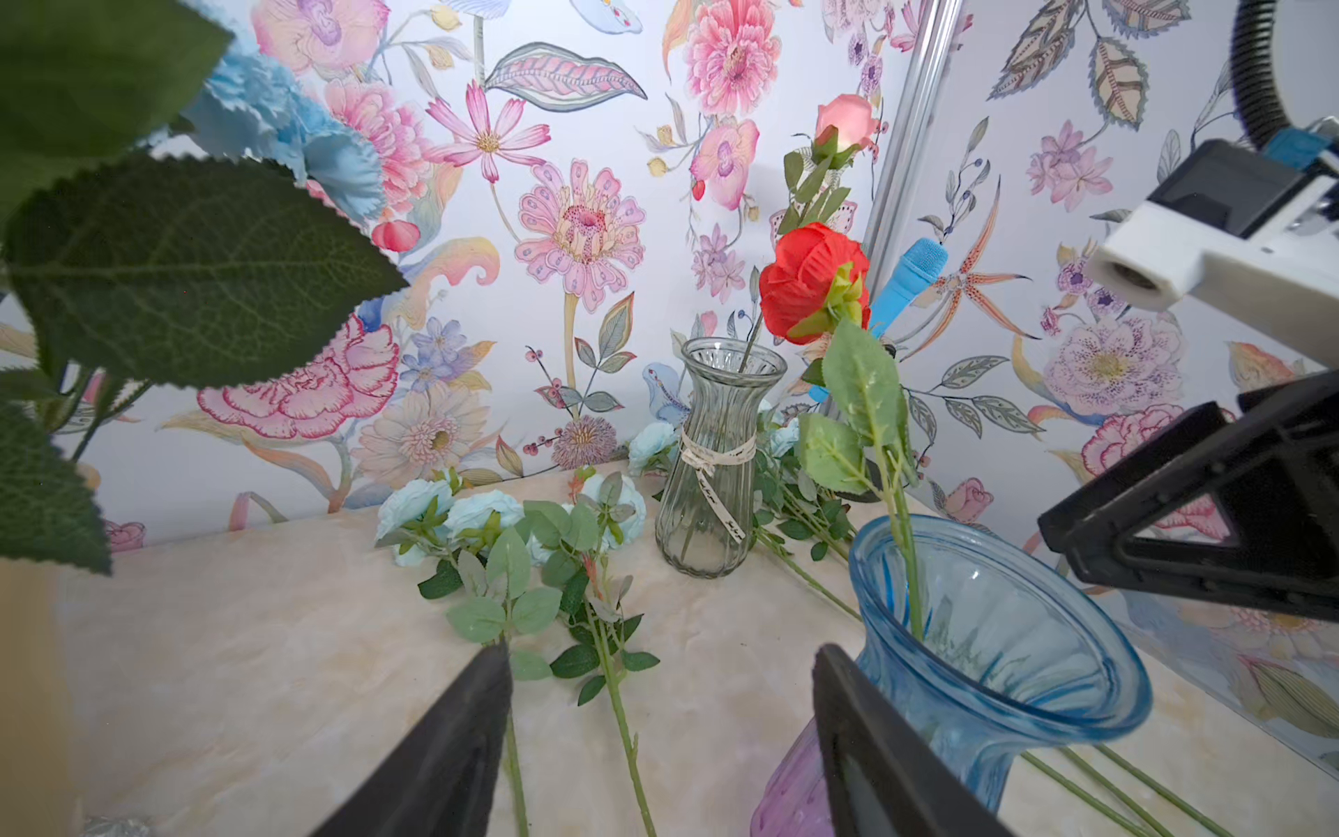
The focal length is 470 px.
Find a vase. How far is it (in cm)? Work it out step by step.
Pixel: (704, 521)
Opposite edges: (689, 573), (738, 340)
Apparent span = √((738 − 689)² + (573 − 340)²) = 238 px
Real span ≈ 22.2 cm
Distance = focal length × real span / apparent span = 470 × 22.2 / 238 = 43.8 cm
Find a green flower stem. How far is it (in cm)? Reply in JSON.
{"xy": [1192, 812], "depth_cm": 33.6}
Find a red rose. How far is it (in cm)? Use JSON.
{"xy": [811, 286], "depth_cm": 28.3}
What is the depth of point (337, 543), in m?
0.461
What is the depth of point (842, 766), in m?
0.083
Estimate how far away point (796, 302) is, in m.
0.294
